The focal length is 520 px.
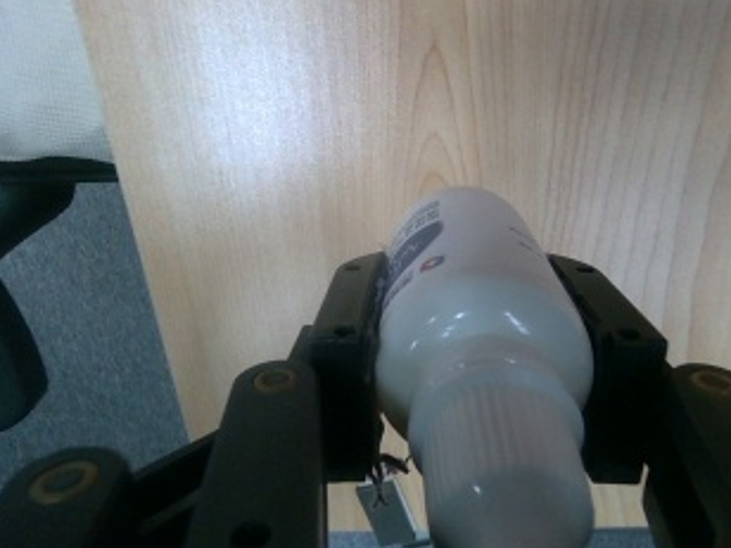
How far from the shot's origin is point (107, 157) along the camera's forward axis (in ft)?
0.877

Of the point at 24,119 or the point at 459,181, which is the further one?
the point at 24,119

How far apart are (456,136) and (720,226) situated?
0.377 ft

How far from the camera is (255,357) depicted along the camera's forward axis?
244 mm

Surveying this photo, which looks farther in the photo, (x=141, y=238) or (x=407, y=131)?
(x=141, y=238)

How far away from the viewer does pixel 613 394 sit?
2.92 inches

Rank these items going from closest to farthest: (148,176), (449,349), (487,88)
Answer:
(449,349)
(487,88)
(148,176)

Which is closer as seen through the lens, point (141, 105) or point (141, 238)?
point (141, 105)

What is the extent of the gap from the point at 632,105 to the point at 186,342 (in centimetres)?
21.4

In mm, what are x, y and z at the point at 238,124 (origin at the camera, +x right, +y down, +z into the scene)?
(-48, -57, 201)

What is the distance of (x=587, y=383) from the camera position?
0.241 ft

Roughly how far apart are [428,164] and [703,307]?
0.449ft

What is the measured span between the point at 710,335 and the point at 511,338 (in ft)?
0.659

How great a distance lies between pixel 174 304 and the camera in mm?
238

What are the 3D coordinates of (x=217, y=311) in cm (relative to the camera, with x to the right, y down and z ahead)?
(-6.5, 1.7, 23.7)

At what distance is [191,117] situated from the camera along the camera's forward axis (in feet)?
0.661

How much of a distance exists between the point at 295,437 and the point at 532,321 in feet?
0.117

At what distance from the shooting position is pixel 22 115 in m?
0.248

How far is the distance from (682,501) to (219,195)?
19.1cm

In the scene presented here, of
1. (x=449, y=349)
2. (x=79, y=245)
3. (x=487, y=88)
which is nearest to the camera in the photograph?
(x=449, y=349)

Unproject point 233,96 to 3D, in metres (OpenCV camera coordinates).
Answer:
(-0.048, -0.066, 0.197)

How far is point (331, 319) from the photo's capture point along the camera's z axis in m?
0.085

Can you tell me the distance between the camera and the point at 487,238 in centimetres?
8.6
